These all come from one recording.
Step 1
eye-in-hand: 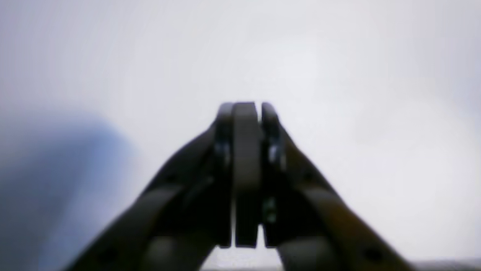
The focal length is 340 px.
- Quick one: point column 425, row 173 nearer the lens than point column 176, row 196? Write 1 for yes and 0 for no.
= 0
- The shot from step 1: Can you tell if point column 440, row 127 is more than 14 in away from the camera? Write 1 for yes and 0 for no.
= 0
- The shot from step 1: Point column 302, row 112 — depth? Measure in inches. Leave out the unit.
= 7.3
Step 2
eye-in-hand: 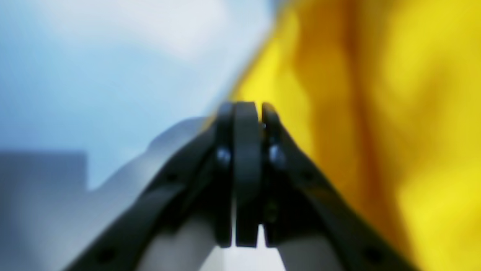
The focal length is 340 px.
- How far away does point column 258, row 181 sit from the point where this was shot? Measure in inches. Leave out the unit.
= 3.7
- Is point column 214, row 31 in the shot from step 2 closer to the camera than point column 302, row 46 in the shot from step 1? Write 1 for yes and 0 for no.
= 1
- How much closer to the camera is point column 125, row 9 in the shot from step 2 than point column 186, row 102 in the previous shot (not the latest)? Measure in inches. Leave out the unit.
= 2.0
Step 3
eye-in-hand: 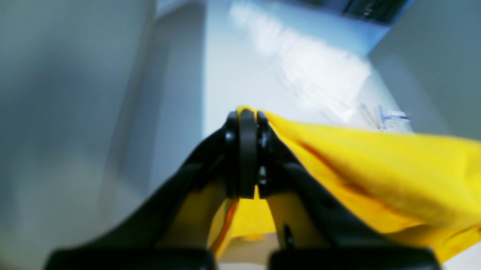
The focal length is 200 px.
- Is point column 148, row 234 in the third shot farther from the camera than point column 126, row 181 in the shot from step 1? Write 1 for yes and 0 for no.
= 0
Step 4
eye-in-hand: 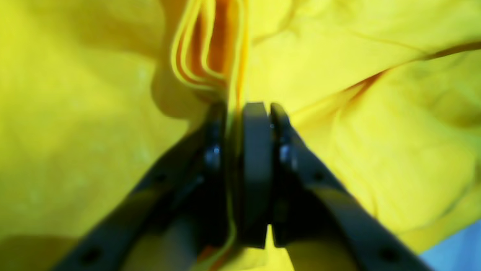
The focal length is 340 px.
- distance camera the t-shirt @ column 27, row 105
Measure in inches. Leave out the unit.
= 5.4
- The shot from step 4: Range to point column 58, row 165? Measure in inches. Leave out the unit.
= 5.4
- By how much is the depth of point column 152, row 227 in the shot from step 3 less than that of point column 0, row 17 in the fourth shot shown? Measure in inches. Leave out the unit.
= 3.3
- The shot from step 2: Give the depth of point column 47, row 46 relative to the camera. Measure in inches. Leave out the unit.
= 5.1
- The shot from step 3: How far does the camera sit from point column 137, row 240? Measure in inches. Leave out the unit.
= 1.9
